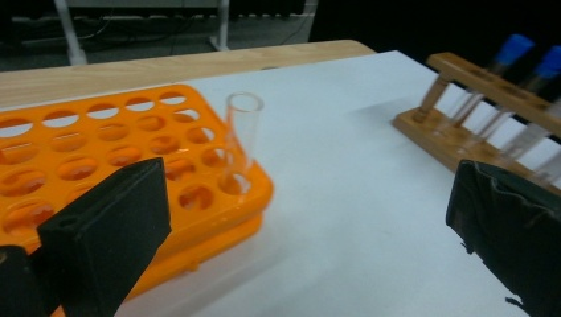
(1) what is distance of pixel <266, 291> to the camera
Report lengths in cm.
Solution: 16.8
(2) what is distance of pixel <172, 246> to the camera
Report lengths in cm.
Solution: 13.6
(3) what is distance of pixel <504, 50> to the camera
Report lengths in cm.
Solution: 23.5
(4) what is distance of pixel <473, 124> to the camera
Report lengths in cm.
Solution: 36.5
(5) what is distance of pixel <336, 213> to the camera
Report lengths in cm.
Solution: 22.0
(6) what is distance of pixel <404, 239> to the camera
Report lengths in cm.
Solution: 21.5
